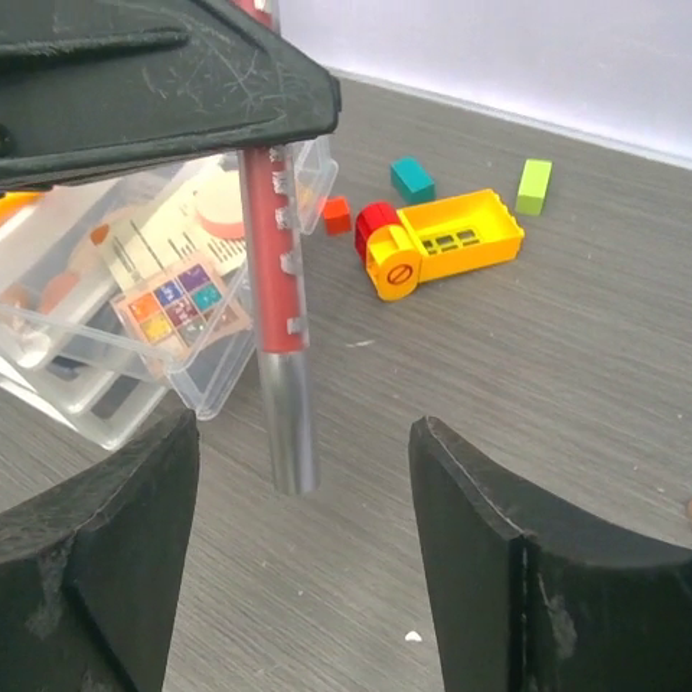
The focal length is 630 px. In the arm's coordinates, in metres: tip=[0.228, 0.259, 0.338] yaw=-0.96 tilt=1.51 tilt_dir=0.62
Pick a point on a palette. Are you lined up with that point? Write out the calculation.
Palette: pixel (175, 313)
Where the gripper would land if it went straight down: (311, 457)
Offset right in the image ≈ -0.117 m
Offset up in the image ≈ 0.190 m
Image right, in the arm's axes = (cos(yaw), sin(yaw)) = (cos(-0.96), sin(-0.96)) = (0.574, -0.819)
Image up, in the arm's axes = (-sin(yaw), cos(yaw)) = (0.819, 0.574)
Move = offset right × image right + offset up × image up = -0.117 × (0.574, -0.819) + 0.190 × (0.819, 0.574) = (0.088, 0.205) m
Goal = tip + move = (0.228, 0.259) + (0.088, 0.205) = (0.316, 0.464) m
Distance to move = √(0.088² + 0.205²) = 0.223 m
Lined up (within 0.02 m)? 0.223 ≥ 0.02, so no
